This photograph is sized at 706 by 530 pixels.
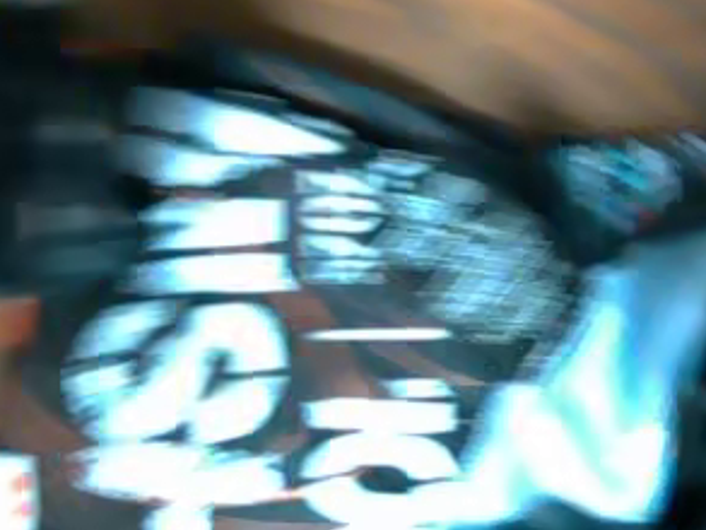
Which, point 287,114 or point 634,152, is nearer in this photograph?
point 634,152

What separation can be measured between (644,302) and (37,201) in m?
0.143

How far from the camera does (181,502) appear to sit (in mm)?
249

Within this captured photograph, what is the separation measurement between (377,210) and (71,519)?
0.461 feet

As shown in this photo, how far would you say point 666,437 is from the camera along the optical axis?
186mm

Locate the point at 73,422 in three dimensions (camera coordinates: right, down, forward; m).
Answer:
(-0.087, 0.051, 0.261)

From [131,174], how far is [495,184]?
0.098m

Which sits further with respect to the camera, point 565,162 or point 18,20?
point 565,162

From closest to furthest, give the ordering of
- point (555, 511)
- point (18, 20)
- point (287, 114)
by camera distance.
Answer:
point (18, 20) < point (555, 511) < point (287, 114)

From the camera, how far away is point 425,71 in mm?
230

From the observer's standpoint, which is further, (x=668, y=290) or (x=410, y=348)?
(x=410, y=348)

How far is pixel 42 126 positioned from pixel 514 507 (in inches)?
5.88

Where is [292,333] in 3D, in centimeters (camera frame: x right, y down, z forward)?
(-1.7, 2.1, 23.7)

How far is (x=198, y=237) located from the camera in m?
0.242

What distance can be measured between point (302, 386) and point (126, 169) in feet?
0.253

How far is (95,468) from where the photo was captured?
25.8 centimetres

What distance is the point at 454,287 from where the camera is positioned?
0.727 feet

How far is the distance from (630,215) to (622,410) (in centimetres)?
5.2

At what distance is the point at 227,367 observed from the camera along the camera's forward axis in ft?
0.800

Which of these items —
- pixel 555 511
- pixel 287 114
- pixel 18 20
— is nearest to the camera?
pixel 18 20

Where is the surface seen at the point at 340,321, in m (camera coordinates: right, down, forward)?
(-0.003, 0.017, 0.233)

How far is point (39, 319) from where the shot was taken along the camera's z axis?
263 millimetres

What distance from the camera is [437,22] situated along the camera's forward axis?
0.229 metres
